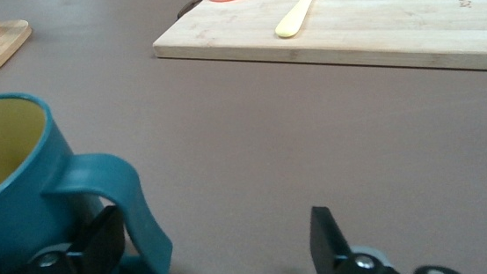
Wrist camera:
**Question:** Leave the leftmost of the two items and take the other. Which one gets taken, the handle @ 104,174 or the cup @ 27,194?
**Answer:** the handle

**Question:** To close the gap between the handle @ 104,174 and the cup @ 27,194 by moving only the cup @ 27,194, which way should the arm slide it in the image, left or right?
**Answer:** right

